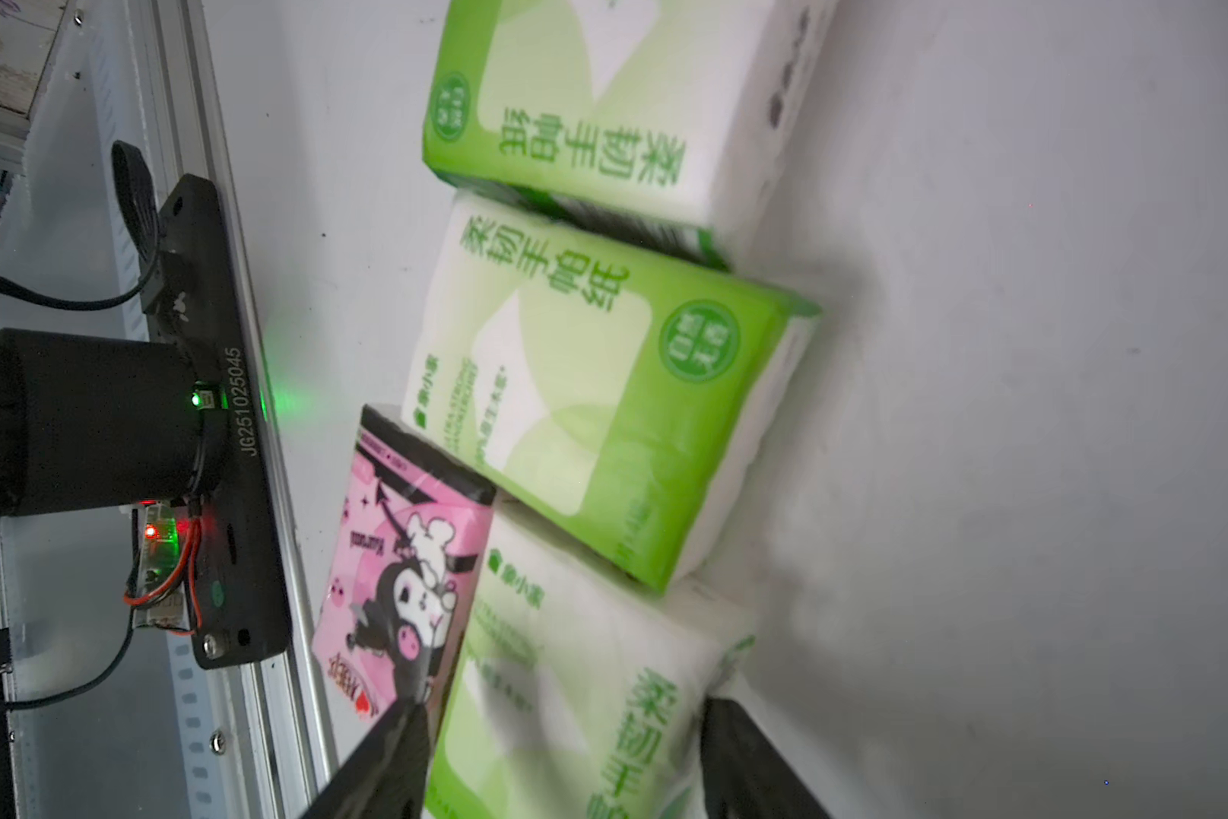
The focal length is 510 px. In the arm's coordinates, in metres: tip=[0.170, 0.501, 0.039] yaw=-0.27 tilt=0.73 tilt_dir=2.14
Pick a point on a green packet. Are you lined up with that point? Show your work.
Green packet: pixel (555, 654)
Going straight down, the gripper lands at: (560, 722)
Error right in the image ≈ -0.001 m
Error up in the image ≈ 0.012 m
Image right, in the arm's axes = (cos(yaw), sin(yaw)) = (cos(-0.27), sin(-0.27)) = (0.964, -0.267)
Image up, in the arm's axes = (-sin(yaw), cos(yaw)) = (0.267, 0.964)
Move = error right · image right + error up · image up = -0.001 · (0.964, -0.267) + 0.012 · (0.267, 0.964) = (0.002, 0.012) m
Target = tip + move = (0.170, 0.501) + (0.002, 0.012) = (0.172, 0.513) m
Length of the move = √(0.002² + 0.012²) = 0.012 m
Lined up (within 0.02 m)? 0.012 < 0.02, so yes
